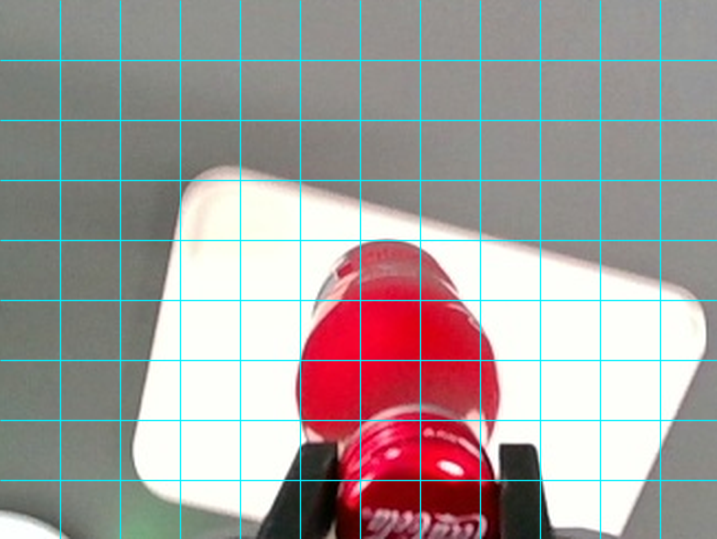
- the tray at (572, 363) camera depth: 24.4 inches
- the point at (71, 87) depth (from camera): 21.9 inches
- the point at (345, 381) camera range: 7.9 inches
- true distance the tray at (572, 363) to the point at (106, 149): 14.0 inches
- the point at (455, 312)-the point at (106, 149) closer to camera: The point at (455, 312)
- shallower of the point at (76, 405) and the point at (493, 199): The point at (493, 199)
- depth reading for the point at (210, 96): 21.8 inches
